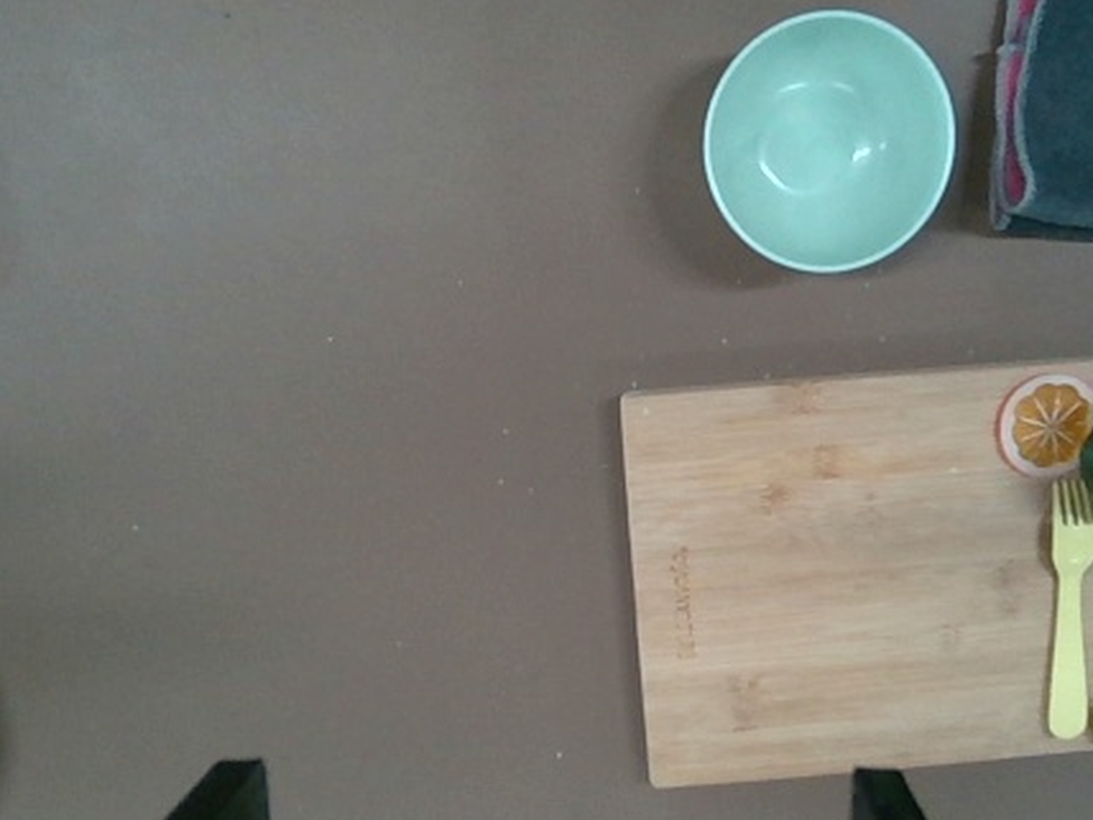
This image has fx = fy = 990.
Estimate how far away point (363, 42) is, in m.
0.501
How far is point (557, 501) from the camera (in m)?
0.559
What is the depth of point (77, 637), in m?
0.571
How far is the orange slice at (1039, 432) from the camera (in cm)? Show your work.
Real span ≈ 5.7 cm
Endpoints: (1022, 470), (1067, 376)
Apparent span = √((1067 − 1022)² + (470 − 376)²) = 104 px
Depth = focal length × real span / apparent span = 990 × 5.7 / 104 = 54.3 cm
